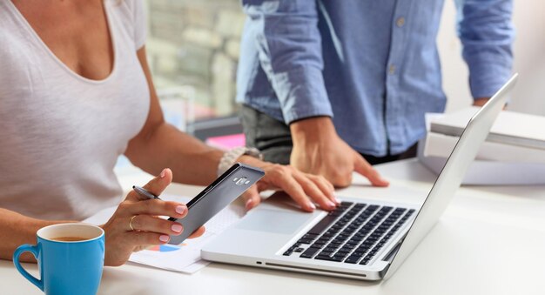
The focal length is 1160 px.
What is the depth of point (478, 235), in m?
1.39
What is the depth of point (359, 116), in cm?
182.1
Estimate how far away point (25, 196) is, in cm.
140.8
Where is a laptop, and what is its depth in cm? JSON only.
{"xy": [350, 223], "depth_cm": 137.1}
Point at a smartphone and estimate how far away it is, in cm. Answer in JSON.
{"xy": [216, 197], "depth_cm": 120.1}
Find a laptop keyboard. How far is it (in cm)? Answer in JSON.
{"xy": [351, 233], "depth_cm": 133.0}
